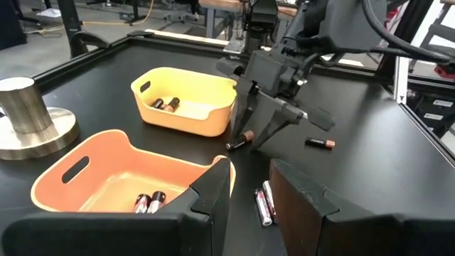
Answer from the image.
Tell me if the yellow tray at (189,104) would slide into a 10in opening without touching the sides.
yes
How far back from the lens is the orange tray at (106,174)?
approx. 10.6in
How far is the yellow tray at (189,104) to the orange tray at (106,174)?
approx. 8.1in
